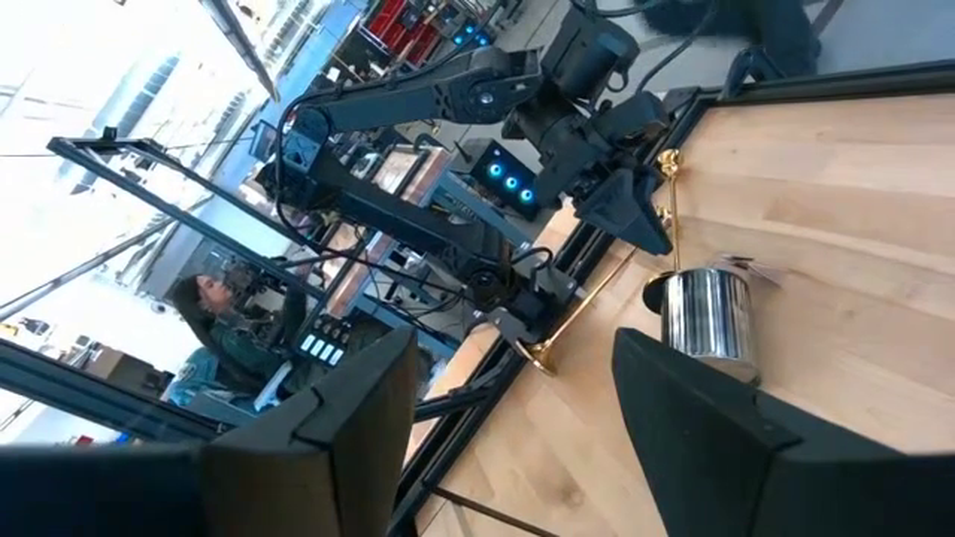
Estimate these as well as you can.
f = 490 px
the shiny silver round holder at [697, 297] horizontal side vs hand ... Right.
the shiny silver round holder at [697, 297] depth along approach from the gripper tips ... 28.0 cm.
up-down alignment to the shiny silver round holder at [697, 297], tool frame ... 11.4 cm down.
